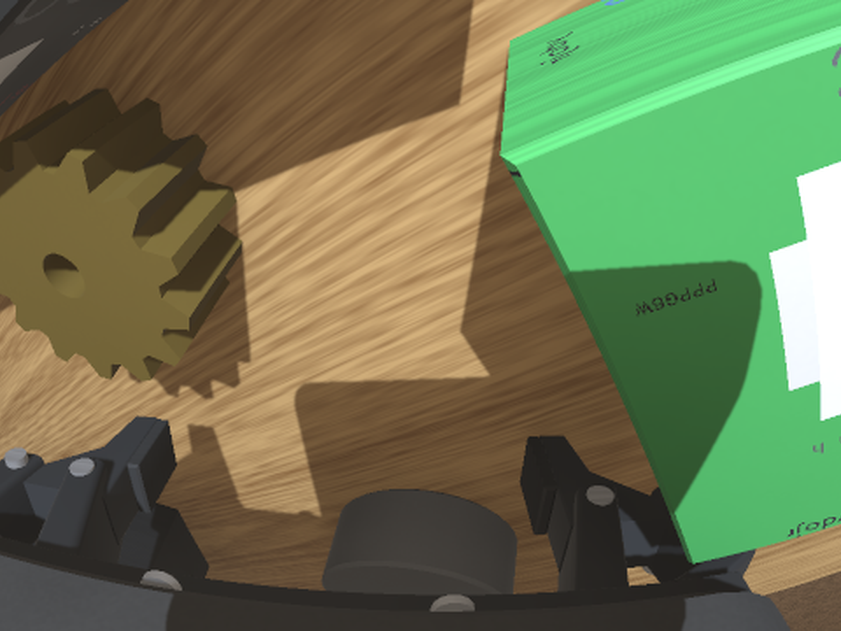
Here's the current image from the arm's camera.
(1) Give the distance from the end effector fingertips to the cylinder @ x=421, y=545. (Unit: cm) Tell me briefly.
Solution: Distance from the fingertips to the cylinder @ x=421, y=545: 3.2 cm.
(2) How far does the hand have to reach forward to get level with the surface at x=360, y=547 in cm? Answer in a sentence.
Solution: The approach-axis offset between the TCP and the surface at x=360, y=547 is 0.6 cm.
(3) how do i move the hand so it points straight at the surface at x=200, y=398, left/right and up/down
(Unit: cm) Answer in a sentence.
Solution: For the TCP to aim directly at the surface at x=200, y=398, the required in-plane correction is 3.6 cm left and 0.0 cm up.
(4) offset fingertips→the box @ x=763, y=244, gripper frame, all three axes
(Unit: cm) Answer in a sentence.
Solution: The displacement from the fingertips to the box @ x=763, y=244 in the end-effector frame is 3.9 cm right, 5.6 cm up and 5.5 cm back.
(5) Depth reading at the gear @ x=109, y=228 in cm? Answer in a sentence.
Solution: As far as I can tell, the gear @ x=109, y=228 is 6.9 cm from the camera.
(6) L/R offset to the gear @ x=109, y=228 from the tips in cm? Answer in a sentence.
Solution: For the fingers to line up with the gear @ x=109, y=228, the hand should shift 2.8 cm left.
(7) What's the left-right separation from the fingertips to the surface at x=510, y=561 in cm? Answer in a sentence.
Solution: Compared with the fingertips, the surface at x=510, y=561 sits off to the side by 3.8 cm right.
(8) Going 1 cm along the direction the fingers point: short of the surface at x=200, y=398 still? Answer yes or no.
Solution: yes
